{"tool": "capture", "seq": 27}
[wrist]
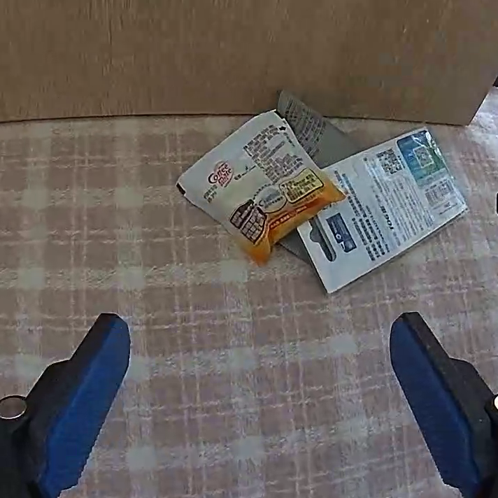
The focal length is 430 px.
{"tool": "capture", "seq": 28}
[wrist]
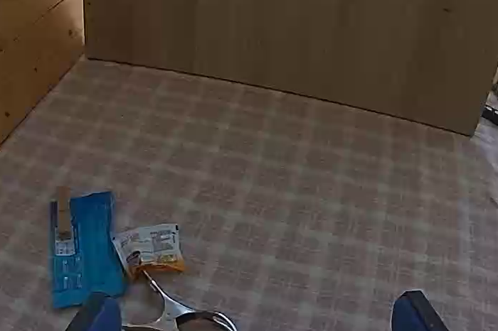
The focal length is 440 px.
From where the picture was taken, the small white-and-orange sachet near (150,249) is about 36.8 cm away.
